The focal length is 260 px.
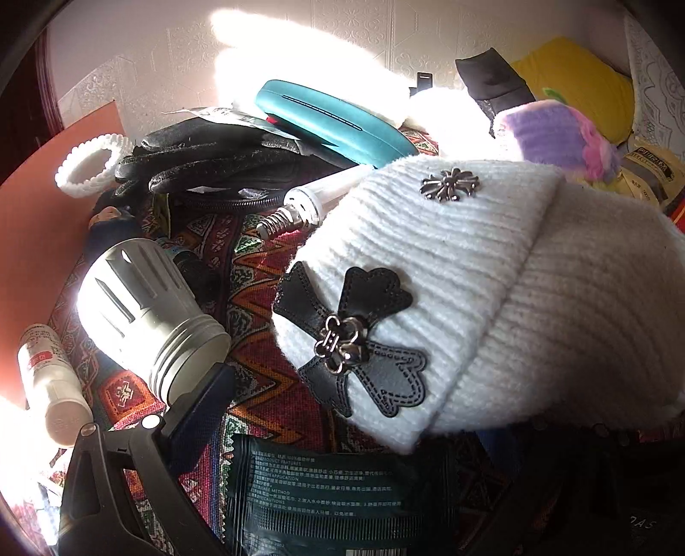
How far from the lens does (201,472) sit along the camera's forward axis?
0.248 ft

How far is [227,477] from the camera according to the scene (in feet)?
0.247

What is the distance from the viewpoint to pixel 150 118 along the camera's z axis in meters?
0.457

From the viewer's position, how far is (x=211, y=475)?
0.075 m

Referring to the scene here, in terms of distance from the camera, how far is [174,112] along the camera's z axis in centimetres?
46.3

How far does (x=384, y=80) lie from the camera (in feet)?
0.749
